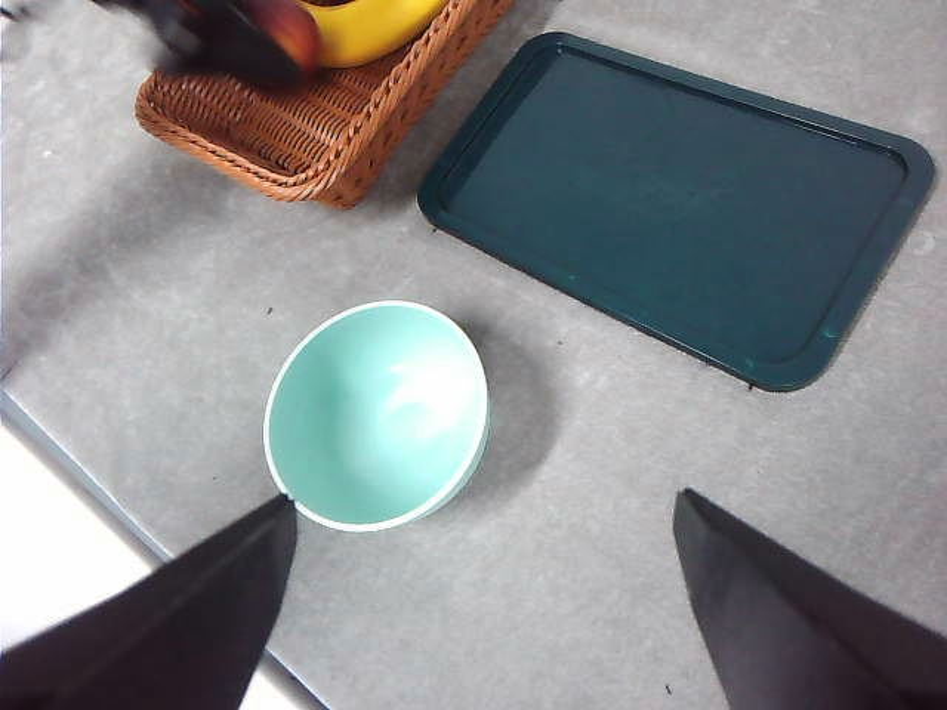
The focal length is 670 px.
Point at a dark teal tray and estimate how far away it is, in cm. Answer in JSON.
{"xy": [675, 200], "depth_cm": 39.1}
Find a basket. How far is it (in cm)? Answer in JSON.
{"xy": [320, 119], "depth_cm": 48.8}
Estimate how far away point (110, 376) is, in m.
0.459
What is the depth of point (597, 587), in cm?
32.7
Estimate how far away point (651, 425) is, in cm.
35.0
